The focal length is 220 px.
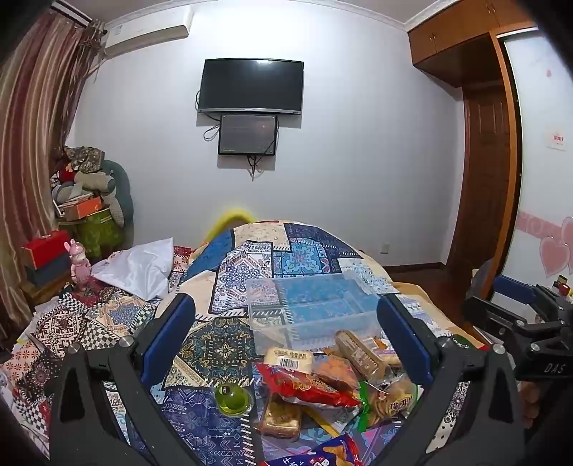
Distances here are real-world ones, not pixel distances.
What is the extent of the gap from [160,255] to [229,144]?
2.791 feet

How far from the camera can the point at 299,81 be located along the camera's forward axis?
128.3cm

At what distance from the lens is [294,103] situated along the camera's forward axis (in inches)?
52.45

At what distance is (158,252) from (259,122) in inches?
40.33

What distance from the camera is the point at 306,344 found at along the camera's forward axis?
35.1cm

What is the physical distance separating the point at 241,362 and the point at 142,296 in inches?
25.10

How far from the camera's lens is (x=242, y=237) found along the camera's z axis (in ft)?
2.602

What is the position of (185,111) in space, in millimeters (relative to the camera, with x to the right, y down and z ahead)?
(-741, -873, 1311)

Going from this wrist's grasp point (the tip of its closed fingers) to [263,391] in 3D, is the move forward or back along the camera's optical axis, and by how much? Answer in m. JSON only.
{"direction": "forward", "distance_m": 0.131}

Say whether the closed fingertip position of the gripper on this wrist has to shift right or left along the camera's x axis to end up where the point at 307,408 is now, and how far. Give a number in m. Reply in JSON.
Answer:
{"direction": "right", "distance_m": 0.027}

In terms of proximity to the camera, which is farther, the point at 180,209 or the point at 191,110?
the point at 180,209

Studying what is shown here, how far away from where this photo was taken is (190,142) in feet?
4.560

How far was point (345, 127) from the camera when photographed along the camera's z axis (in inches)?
58.67

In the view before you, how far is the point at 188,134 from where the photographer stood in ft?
4.486

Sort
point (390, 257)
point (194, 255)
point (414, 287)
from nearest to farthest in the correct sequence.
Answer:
point (414, 287) < point (194, 255) < point (390, 257)

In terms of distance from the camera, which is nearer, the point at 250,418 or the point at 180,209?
the point at 250,418

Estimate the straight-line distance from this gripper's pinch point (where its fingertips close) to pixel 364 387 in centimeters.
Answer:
21.4

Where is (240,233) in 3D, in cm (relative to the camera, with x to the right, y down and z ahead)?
(-18.0, 0.7, 83.0)

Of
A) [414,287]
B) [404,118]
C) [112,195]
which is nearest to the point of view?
[414,287]

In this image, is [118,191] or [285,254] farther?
[118,191]

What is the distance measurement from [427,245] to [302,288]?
76.85 inches

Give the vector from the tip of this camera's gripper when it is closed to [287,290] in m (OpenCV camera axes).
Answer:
(0.001, 0.118, 0.422)

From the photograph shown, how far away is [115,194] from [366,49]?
2305mm

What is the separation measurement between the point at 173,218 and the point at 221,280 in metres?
1.173

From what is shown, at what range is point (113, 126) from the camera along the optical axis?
1226 mm

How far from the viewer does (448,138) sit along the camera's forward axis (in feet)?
5.241

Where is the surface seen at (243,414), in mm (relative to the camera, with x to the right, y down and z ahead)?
(-60, 253, 221)
